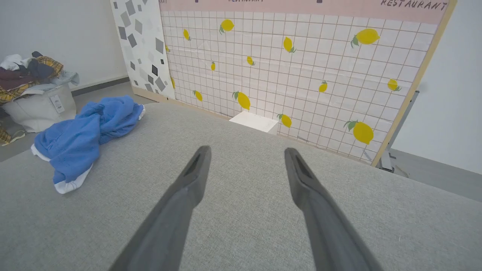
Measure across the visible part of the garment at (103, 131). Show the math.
Real size ~ 22.2 cm
Endpoints: (51, 165), (143, 106)
Apparent size = sqrt((143 - 51)**2 + (165 - 106)**2) = 109 px
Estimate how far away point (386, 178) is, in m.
0.324
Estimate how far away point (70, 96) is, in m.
1.234
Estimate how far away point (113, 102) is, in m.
0.387
